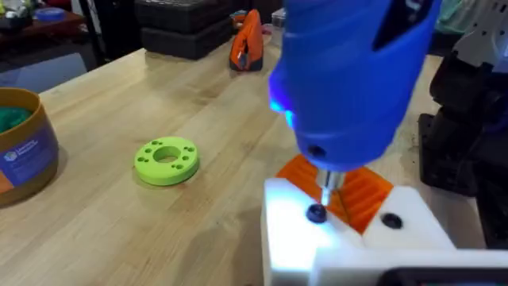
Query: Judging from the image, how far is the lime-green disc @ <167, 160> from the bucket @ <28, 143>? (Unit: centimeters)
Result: 16.3
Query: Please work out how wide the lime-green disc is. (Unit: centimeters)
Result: 8.7
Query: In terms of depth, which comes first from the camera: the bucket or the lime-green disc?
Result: bucket
